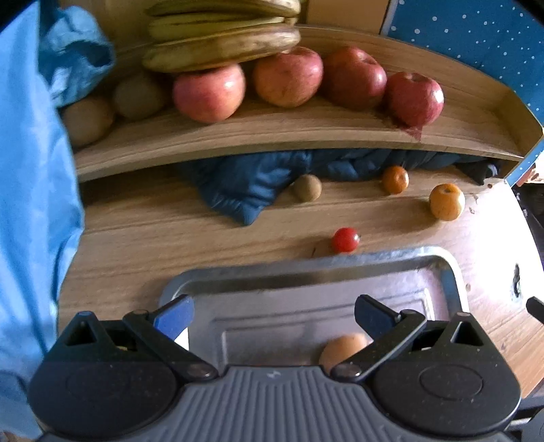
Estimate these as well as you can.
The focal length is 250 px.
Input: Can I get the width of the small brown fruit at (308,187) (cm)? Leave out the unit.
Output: 2.8
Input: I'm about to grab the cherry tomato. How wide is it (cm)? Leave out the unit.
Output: 2.7
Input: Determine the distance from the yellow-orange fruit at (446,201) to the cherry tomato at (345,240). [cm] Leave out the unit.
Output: 13.9
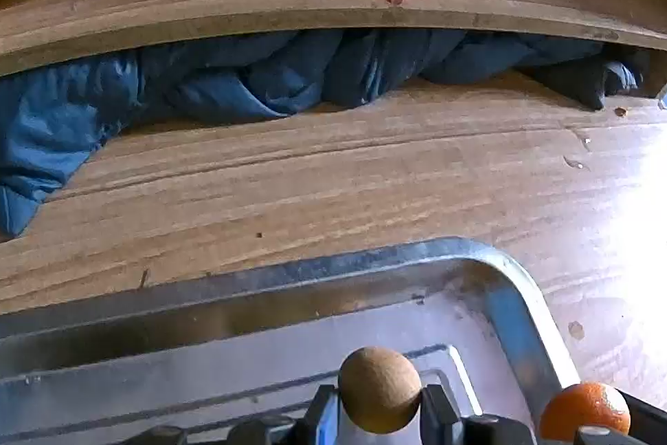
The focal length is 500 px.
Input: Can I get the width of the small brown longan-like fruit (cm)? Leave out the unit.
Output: 2.2
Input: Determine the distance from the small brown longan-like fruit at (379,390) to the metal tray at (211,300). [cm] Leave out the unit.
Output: 8.0
